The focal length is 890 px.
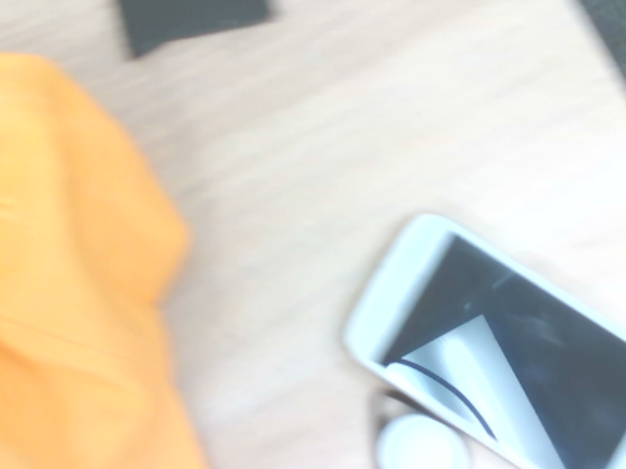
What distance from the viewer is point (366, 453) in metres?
0.35

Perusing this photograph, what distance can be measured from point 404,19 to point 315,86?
4.7 cm

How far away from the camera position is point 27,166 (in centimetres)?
29.9

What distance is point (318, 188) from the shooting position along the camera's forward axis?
1.197 ft

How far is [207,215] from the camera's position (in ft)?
1.18

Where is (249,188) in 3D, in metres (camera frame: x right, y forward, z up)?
(-0.026, 0.363, 0.019)

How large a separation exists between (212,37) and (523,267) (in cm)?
15.6

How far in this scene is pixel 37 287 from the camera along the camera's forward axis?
0.971 ft

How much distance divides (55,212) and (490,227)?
172mm

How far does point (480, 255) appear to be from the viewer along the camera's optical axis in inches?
14.10

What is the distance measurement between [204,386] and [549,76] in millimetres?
190

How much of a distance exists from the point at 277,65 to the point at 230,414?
143 mm

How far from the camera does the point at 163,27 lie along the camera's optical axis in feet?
1.20

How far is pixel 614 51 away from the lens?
122.1 cm

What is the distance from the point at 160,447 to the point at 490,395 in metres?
0.13

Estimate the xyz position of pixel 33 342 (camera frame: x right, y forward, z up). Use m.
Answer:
(-0.092, 0.296, -0.036)

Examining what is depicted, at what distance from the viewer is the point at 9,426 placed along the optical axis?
0.29 m

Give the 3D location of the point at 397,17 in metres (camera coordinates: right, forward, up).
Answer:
(0.035, 0.376, 0.090)
